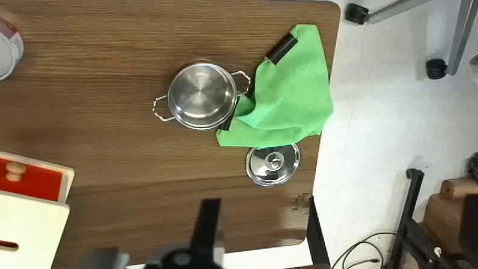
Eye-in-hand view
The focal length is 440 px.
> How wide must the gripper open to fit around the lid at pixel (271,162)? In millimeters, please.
92 millimeters
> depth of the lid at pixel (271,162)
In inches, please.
29.4 inches
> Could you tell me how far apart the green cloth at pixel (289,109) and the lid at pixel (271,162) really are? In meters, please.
0.110 meters
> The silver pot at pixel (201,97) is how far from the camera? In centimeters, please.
65.5 centimeters
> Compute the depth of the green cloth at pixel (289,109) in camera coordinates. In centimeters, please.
67.8 centimeters
